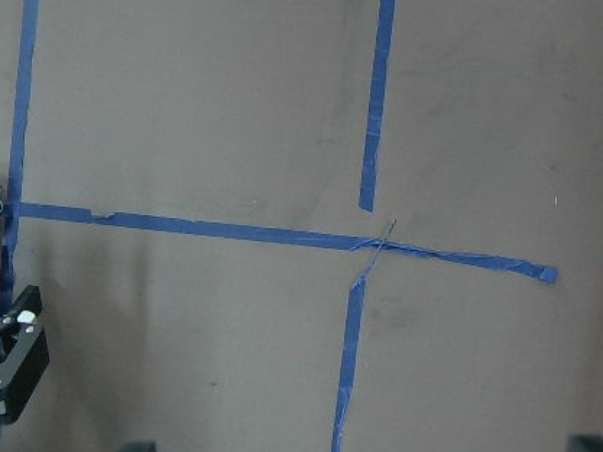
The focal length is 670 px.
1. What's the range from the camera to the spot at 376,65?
Depth: 0.449 m.
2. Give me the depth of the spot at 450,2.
0.445 m, roughly.
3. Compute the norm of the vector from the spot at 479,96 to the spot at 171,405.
Estimated: 0.299 m.
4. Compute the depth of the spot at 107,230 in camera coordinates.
0.463 m.
